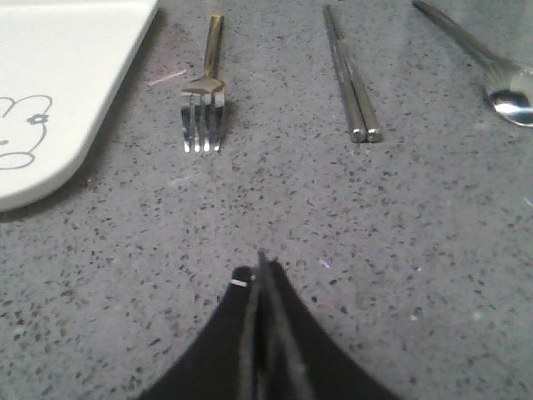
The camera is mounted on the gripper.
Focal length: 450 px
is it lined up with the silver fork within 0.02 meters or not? no
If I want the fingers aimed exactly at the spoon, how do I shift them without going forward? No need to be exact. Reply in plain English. The alignment correction needed for the spoon in the gripper's frame is 0.13 meters to the right and 0.03 meters up.
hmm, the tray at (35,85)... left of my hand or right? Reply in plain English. To reach the tray, the hand has to go left.
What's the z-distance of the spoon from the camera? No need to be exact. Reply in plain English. In camera coordinates, the spoon has a depth of 0.25 meters.
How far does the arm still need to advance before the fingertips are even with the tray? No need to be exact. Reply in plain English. The along-axis distance from the fingertips to the tray works out to 0.18 meters.
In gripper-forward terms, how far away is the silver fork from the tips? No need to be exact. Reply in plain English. The silver fork lies ahead of the gripper tips, along the gripper axis, by 0.13 meters.
